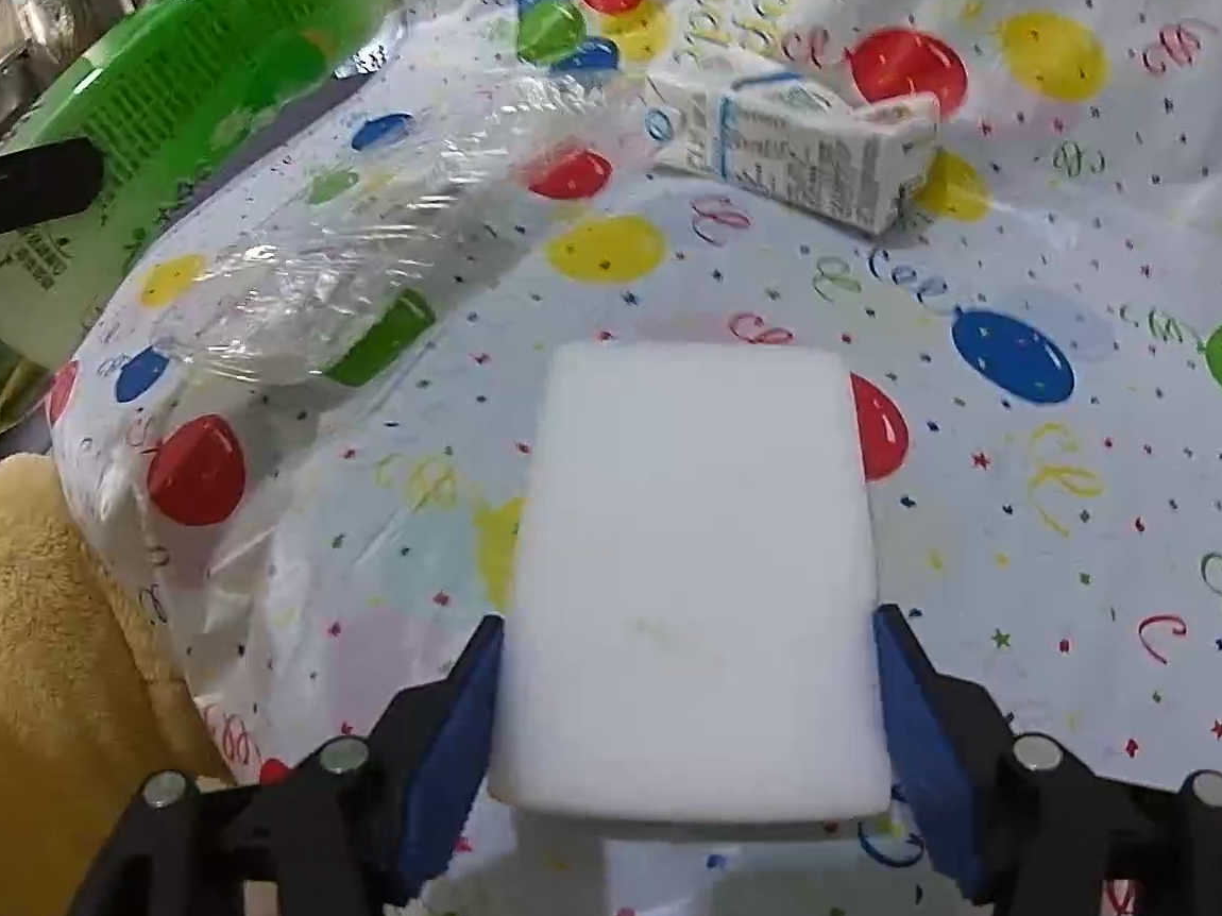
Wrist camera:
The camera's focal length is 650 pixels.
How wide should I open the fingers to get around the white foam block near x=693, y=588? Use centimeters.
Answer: 6.7 cm
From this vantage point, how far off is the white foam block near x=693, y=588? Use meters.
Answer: 0.116 m
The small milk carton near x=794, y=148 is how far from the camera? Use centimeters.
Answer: 20.6 cm
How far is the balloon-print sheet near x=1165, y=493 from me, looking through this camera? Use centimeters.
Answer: 15.7 cm
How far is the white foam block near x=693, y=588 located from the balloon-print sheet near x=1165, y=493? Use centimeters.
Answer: 14.9 cm
